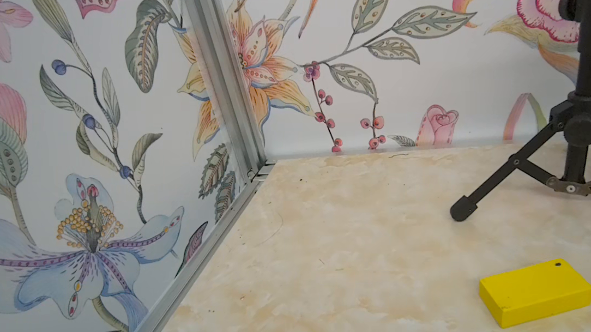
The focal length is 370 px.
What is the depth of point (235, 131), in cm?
56.9
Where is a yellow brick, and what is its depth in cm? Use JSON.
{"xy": [537, 291], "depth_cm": 24.0}
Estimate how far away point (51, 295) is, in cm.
31.5
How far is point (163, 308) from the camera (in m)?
0.335
